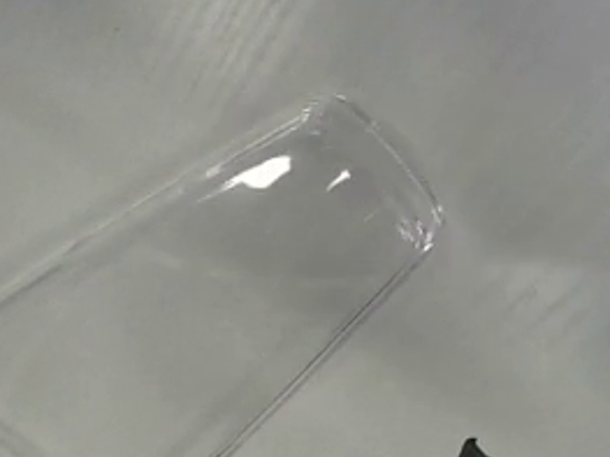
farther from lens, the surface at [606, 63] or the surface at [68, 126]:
the surface at [68, 126]
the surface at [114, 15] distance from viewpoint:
18.7 cm
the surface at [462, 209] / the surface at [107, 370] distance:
9.7 cm
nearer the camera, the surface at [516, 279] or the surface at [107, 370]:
the surface at [516, 279]
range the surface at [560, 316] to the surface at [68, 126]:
11.1 cm
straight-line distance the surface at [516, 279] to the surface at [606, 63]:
4.5 cm
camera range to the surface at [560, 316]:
18.9 cm
